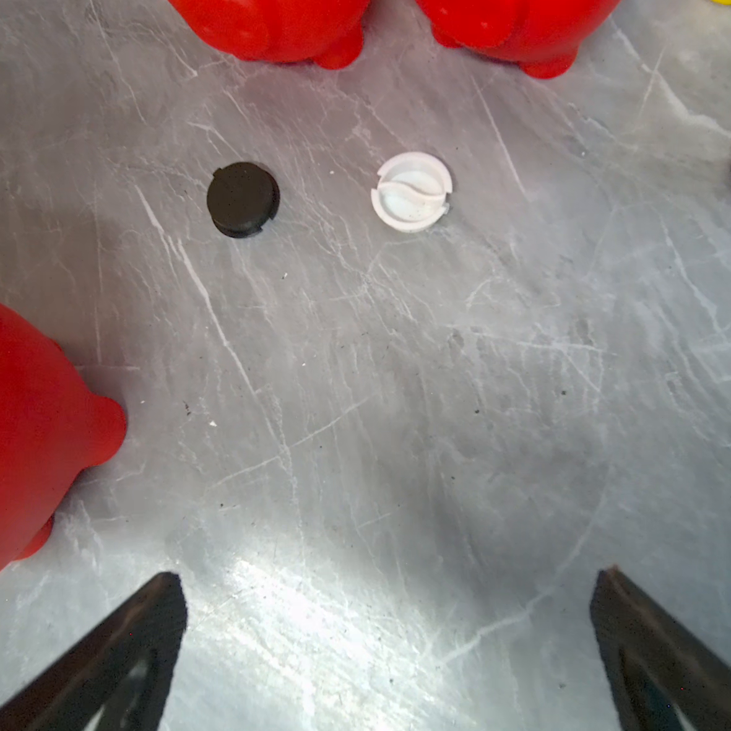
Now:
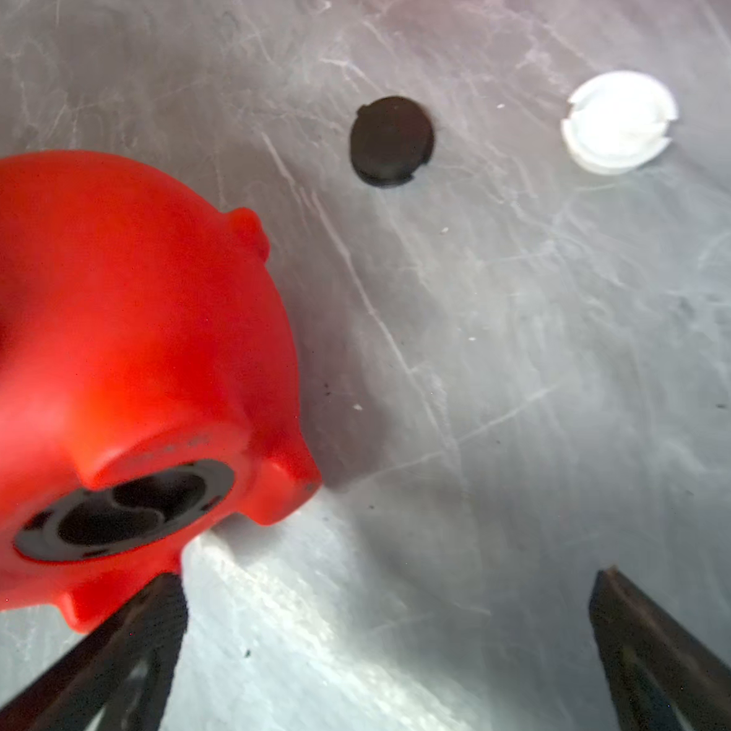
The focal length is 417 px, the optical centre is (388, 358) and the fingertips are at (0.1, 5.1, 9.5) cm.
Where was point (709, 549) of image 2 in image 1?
[464, 518]
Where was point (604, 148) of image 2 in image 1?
[403, 213]
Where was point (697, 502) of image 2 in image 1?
[457, 484]
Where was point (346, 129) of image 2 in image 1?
[206, 186]
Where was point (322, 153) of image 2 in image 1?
[187, 206]
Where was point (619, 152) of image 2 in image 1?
[414, 216]
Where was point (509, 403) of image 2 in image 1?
[329, 416]
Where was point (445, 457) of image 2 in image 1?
[280, 460]
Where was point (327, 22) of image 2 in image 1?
[194, 89]
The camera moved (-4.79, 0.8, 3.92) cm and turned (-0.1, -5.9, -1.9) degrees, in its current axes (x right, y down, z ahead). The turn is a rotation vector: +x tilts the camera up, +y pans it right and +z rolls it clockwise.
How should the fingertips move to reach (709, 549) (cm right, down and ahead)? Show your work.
In image 1: (464, 518)
Lens distortion: small
With the camera's turn undone = (464, 518) rotated by (0.1, 5.9, 1.9) degrees = (504, 524)
Disparity in x = 504 − 709 = -205 px
Pixels from centre = 504 − 388 = 116 px
Depth = (focal length × move right − pixels from centre × move ahead) ÷ disparity = (417 × (-4.79) − 116 × 3.92) ÷ (-205) = (-1997.43 − 454.72) ÷ (-205) = -2452.15 ÷ (-205) = 12.0 cm
Right of the camera ≈ 9.3 cm
Down from the camera ≈ 5.2 cm
From the fingertips = (right, down, depth) − fingertips = (9.3, 5.2, 12.0) − (0.1, 5.1, 9.5) = (9.2, 0.1, 2.5) cm
Between the fingers? no
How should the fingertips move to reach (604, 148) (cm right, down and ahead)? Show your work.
In image 1: (403, 213)
Lens distortion: small
With the camera's turn undone = (403, 213) rotated by (0.1, 5.9, 1.9) degrees = (451, 212)
Disparity in x = 451 − 604 = -153 px
Pixels from centre = 451 − 388 = 63 px
Depth = (focal length × move right − pixels from centre × move ahead) ÷ disparity = (417 × (-4.79) − 63 × 3.92) ÷ (-153) = (-1997.43 − 246.96) ÷ (-153) = -2244.39 ÷ (-153) = 14.7 cm
Right of the camera ≈ 7.6 cm
Down from the camera ≈ -6.9 cm
From the fingertips = (right, down, depth) − fingertips = (7.6, -6.9, 14.7) − (0.1, 5.1, 9.5) = (7.5, -12.0, 5.2) cm
Between the fingers? no
